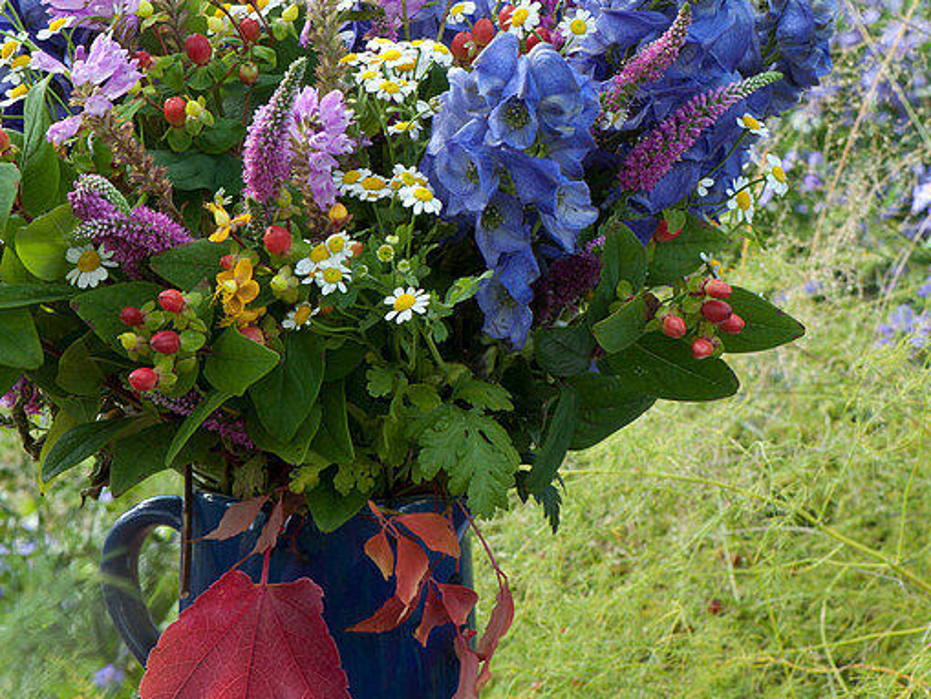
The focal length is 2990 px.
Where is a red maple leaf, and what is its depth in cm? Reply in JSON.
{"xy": [247, 679], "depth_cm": 124.1}
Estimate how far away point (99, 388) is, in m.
1.272
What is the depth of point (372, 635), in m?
1.293
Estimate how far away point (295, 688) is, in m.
1.239
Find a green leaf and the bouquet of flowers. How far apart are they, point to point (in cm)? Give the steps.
Green leaf: pixel (674, 370), depth ≈ 128.0 cm
Bouquet of flowers: pixel (311, 193), depth ≈ 122.8 cm
Difference in the image plane ≈ 17.3 cm
Depth difference = 128.0 − 122.8 = 5.2 cm
Total distance = √(difference in the image plane² + depth difference²) = √(17.3² + 5.2²) = 18.1 cm
